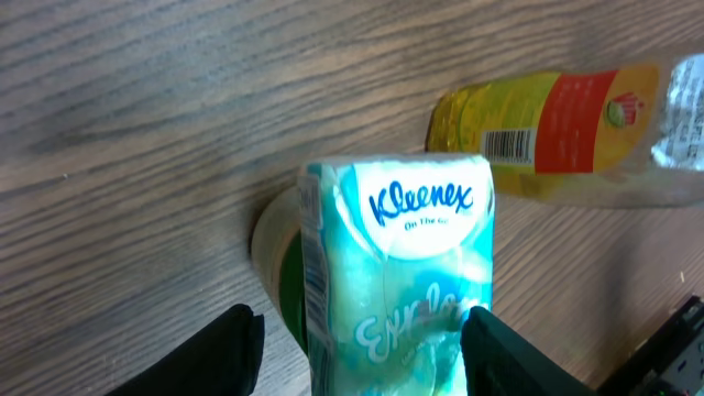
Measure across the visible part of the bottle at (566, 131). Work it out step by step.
Real span ≈ 5.5 cm
Endpoints: (565, 74), (569, 203)
Span in pixels = sqrt((569 - 565)^2 + (203 - 74)^2) = 129 px
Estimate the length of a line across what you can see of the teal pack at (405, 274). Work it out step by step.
Real span ≈ 5.2 cm
Endpoints: (304, 277), (491, 273)
Span in pixels = sqrt((491 - 304)^2 + (277 - 273)^2) = 187 px
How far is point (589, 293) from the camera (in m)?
0.32
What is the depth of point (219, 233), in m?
0.17
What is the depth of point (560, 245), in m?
0.29
